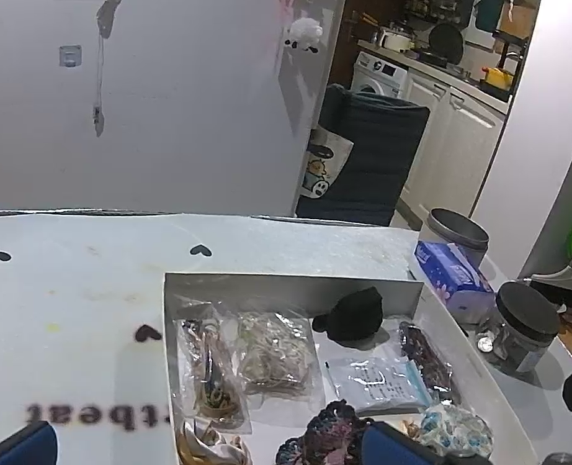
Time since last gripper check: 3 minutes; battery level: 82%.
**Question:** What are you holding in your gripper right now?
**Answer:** Nothing that I can see.

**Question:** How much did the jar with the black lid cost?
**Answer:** I can't tell the jar's price from this photo.

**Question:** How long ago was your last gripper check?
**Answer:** 3 minutes ago

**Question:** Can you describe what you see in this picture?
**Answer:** A shallow white box of hair accessories and small plastic packets sits on a white table printed with hearts, with a jar and a blue-purple packet beside it and a chair and kitchen in the background.

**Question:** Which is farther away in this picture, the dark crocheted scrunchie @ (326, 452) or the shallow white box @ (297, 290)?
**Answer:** shallow white box

